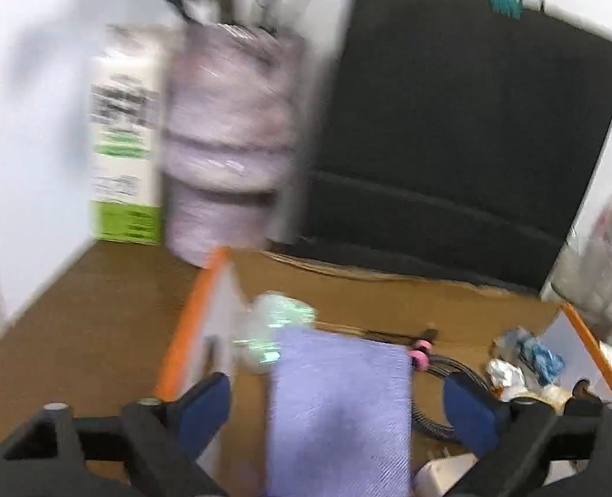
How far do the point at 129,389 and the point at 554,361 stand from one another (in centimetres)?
36.4

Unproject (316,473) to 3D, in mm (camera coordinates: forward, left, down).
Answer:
(240, -4, 137)

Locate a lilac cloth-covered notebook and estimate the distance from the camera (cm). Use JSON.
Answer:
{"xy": [340, 419], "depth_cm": 26.8}

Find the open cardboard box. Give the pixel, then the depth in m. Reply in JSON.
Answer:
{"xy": [401, 285], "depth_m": 0.367}

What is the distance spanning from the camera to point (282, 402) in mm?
267

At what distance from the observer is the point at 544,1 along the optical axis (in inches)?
14.44

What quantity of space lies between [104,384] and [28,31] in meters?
0.500

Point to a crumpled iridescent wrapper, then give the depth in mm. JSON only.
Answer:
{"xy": [273, 325], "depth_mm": 318}

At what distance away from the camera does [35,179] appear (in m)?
0.570

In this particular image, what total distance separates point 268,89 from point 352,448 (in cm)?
29.1

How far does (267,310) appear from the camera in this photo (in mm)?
326

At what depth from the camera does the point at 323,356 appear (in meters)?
0.296

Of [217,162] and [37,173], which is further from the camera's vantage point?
[37,173]

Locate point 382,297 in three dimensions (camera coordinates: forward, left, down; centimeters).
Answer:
(37.3, -6.6, 4.2)

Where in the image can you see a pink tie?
[421, 355]

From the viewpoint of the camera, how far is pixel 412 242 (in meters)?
0.405

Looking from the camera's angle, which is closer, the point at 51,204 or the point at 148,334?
the point at 148,334

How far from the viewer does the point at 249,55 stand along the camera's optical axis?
1.103 ft

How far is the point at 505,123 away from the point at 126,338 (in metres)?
0.376

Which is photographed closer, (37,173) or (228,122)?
(228,122)

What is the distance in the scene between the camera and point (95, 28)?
456 mm
